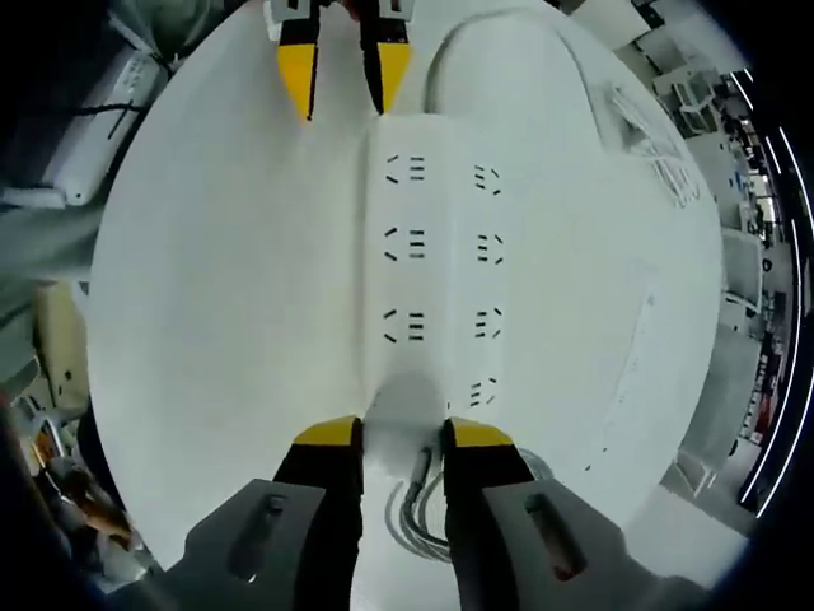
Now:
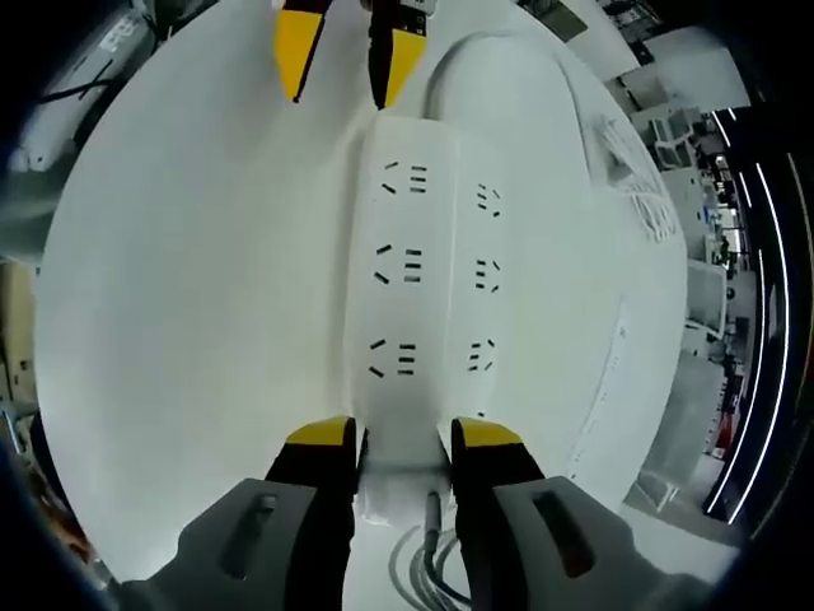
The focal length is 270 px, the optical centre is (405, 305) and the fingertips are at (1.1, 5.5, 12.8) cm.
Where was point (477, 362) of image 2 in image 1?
[484, 329]
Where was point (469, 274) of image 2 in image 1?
[471, 248]
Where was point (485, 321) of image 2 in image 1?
[490, 291]
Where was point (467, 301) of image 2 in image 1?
[470, 273]
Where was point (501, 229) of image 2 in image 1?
[504, 206]
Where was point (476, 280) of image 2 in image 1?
[478, 254]
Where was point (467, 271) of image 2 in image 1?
[468, 246]
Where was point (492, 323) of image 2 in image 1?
[498, 293]
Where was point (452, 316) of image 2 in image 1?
[456, 287]
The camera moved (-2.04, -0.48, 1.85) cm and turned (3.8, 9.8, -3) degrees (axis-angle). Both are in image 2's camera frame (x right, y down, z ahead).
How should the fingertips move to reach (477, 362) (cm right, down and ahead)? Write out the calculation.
In image 1: (484, 329)
Lens distortion: small
With the camera's turn undone = (484, 329) rotated by (-3.8, -9.8, 3) degrees = (434, 349)
Parallax in x = 434 - 477 = -43 px
Pixels from centre = 434 - 405 = 29 px
Depth = (focal length * move right - pixels from centre * move ahead) / parallax = (270 * (-2.04) - 29 * 1.85) / (-43) = (-550.8 - 53.65) / (-43) = -604.45 / (-43) = 14.1 cm
Right of the camera ~ 3.9 cm
Down from the camera ~ 3.1 cm
Offset = (right, down, depth) - fingertips = (3.9, 3.1, 14.1) - (1.1, 5.5, 12.8) = (2.8, -2.4, 1.3) cm
Would the fingertips close on that exact spot? no
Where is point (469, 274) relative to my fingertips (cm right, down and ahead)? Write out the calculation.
In image 1: (471, 248)
Lens distortion: small
With the camera's turn undone = (471, 248) rotated by (-3.8, -9.8, 3) degrees = (425, 270)
Parallax in x = 425 - 469 = -44 px
Pixels from centre = 425 - 405 = 20 px
Depth = (focal length * move right - pixels from centre * move ahead) / parallax = (270 * (-2.04) - 20 * 1.85) / (-44) = (-550.8 - 37) / (-44) = -587.8 / (-44) = 13.4 cm
Right of the camera = (x - centre x) * depth / focal length = (469 - 405) * 13.4 / 270 = 3.2 cm
Down from the camera = (y - centre y) * depth / focal length = (274 - 305) * 13.4 / 270 = -1.5 cm
Offset = (right, down, depth) - fingertips = (3.2, -1.5, 13.4) - (1.1, 5.5, 12.8) = (2.1, -7.0, 0.6) cm
Would the fingertips close on that exact spot? no
